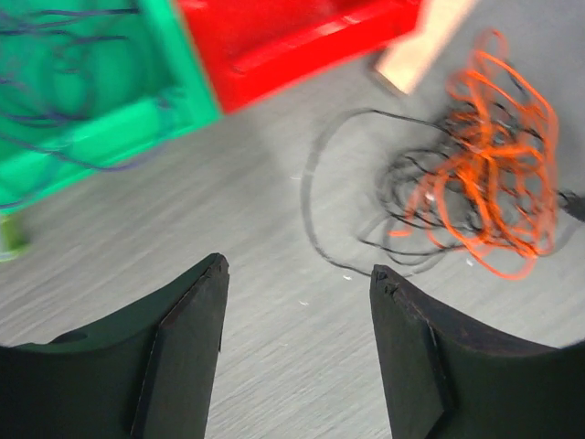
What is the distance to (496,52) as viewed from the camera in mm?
259

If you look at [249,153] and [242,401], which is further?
[242,401]

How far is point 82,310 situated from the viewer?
24.5 centimetres

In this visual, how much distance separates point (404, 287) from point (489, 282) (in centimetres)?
22.5

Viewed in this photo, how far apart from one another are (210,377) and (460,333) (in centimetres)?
7.9

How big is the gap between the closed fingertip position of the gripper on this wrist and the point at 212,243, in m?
0.11

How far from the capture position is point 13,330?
0.24 m

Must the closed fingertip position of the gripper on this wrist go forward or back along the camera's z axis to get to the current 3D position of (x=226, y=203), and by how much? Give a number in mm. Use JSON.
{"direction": "forward", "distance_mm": 98}

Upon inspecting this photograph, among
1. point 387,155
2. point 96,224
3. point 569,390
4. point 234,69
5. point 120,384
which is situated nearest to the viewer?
point 569,390

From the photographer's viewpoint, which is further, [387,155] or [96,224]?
[387,155]

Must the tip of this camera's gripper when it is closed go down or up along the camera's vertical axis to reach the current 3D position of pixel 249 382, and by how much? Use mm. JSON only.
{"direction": "down", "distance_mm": 95}

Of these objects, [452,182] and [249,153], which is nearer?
[249,153]

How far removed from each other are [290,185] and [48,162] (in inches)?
5.12

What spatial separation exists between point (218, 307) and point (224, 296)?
0.01m

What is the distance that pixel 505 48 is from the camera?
0.26 meters

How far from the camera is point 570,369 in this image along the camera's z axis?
41 millimetres

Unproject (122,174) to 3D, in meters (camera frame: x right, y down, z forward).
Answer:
(-0.099, -0.026, 0.233)

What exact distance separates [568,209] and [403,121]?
0.11 metres

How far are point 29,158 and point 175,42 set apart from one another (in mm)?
88

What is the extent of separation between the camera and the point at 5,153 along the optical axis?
7.63 inches

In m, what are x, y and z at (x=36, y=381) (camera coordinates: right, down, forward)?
(-0.031, 0.019, 0.048)

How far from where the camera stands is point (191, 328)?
10.0 cm

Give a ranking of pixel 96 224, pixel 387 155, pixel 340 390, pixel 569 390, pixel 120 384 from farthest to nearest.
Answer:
pixel 340 390
pixel 387 155
pixel 96 224
pixel 120 384
pixel 569 390

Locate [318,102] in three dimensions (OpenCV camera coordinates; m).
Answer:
(0.016, -0.072, 0.245)

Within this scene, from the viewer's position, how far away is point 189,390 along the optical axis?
0.10 metres

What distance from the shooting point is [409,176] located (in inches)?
10.46

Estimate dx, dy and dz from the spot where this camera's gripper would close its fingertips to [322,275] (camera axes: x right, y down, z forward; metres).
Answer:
(0.018, 0.020, 0.120)
